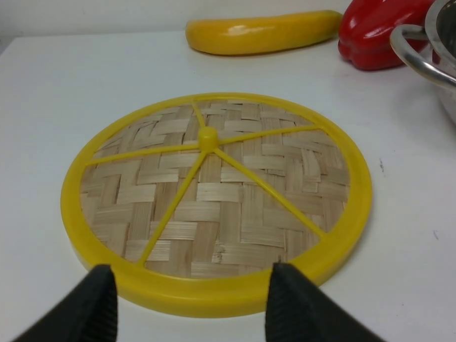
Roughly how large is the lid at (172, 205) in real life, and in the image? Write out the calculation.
True span ~ 20.2 cm
Edge pixels: (61, 205), (370, 205)
Span in the image = 370 - 61 = 309 px
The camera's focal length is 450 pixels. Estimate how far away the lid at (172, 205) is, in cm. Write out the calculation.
Distance = focal length * true span / span in the image = 450 * 20.2 / 309 = 29.4 cm
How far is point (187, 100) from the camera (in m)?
0.395
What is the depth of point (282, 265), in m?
0.114
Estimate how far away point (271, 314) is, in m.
0.112
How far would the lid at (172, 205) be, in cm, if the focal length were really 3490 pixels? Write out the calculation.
Distance = focal length * true span / span in the image = 3490 * 20.2 / 309 = 228.1 cm
